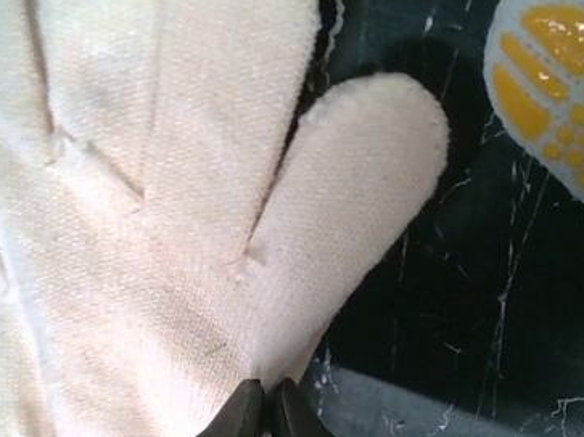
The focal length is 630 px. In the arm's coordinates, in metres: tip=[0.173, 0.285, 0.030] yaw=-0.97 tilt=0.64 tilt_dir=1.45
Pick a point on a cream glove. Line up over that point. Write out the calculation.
Cream glove: pixel (143, 256)
Going straight down, the gripper lands at: (303, 360)
Gap right in the image: about -0.034 m
Gap up in the image: about 0.028 m
Image right, in the arm's axes = (cos(yaw), sin(yaw)) = (cos(-0.97), sin(-0.97)) = (0.565, -0.825)
Image up, in the arm's axes = (-sin(yaw), cos(yaw)) = (0.825, 0.565)
Move = gap right * image right + gap up * image up = -0.034 * (0.565, -0.825) + 0.028 * (0.825, 0.565) = (0.004, 0.044) m
Target = tip + move = (0.173, 0.285) + (0.004, 0.044) = (0.177, 0.329) m
Distance to move = sqrt(0.004^2 + 0.044^2) = 0.044 m
Lined up already (within 0.02 m)? 0.044 >= 0.02, so no
